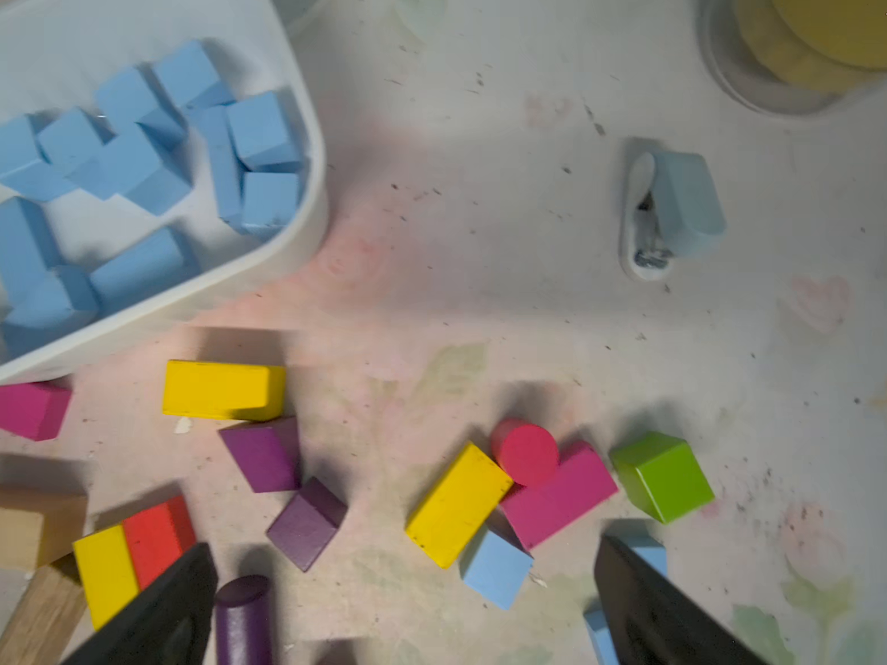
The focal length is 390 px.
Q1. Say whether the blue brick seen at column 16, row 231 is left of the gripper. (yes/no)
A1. yes

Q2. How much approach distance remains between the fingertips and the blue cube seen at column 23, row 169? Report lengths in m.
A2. 0.181 metres

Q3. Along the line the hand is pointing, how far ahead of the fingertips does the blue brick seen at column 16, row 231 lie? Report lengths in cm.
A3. 17.5 centimetres

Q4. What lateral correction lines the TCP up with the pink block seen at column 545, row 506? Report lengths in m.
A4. 0.080 metres to the right

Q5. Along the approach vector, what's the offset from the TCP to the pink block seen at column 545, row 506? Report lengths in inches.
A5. 3.5 inches

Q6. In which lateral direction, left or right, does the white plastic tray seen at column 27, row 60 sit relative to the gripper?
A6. left

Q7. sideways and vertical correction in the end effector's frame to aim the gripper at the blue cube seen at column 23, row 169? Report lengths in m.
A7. 0.224 metres to the left, 0.068 metres up

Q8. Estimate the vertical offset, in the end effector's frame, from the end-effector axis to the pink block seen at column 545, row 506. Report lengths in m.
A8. 0.085 metres down

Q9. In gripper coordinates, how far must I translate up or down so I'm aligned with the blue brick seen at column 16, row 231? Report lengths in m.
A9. 0.036 metres up

